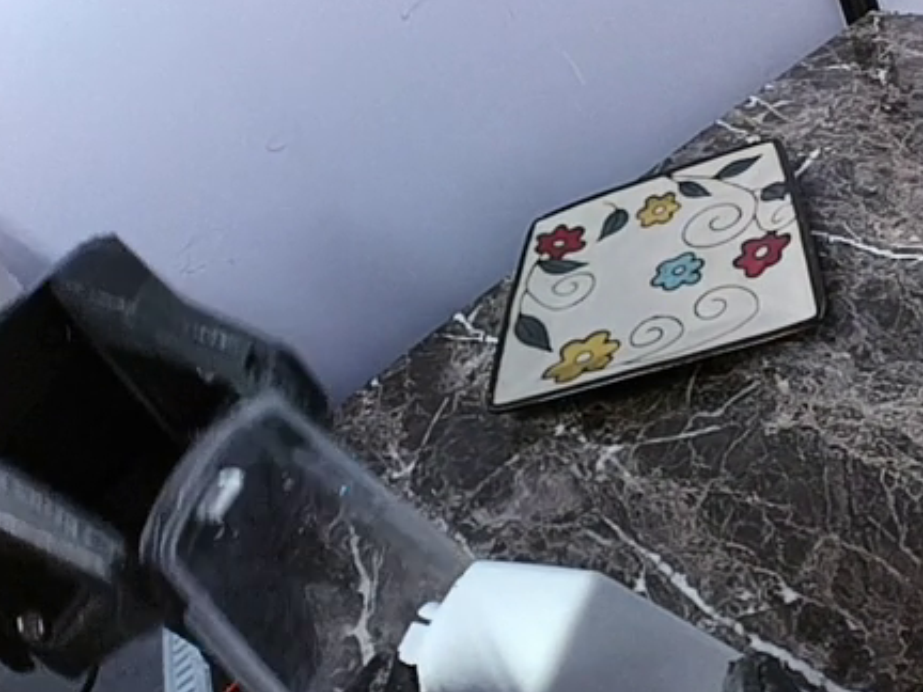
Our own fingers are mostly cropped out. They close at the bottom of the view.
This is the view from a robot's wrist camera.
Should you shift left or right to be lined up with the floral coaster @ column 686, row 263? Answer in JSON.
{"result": "right"}
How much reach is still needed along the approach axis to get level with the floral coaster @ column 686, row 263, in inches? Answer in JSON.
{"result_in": 15.0}
